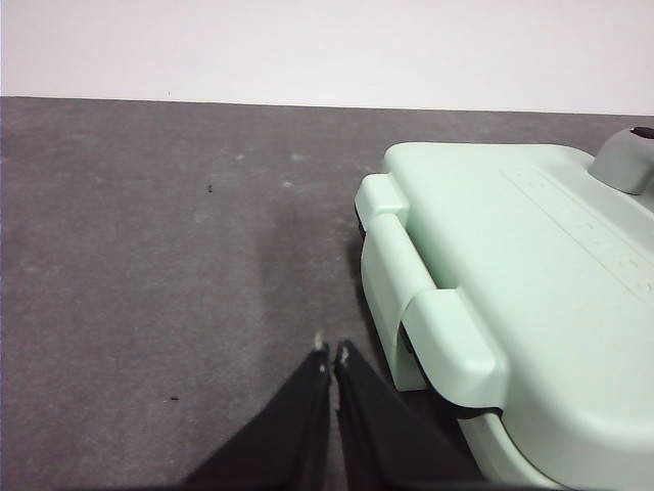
The distance between the lens and the surface at [632, 378] is 0.164 metres.
The real-world distance between the surface at [632, 378] and the surface at [342, 63] is approximately 0.602 metres.
The estimated depth of the surface at [86, 325] from the camera is 0.282 metres.
The distance from the camera to the surface at [342, 63] is 0.672 metres.
